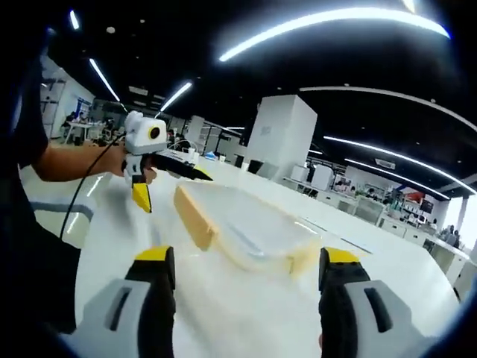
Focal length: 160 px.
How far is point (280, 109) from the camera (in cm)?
317.3
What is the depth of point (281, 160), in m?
3.081
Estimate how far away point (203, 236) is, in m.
0.118
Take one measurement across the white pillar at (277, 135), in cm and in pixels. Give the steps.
Real span: about 142.0 cm
Endpoints: (253, 128), (310, 145)
Span in pixels = sqrt((310 - 253)^2 + (145 - 128)^2) = 59 px
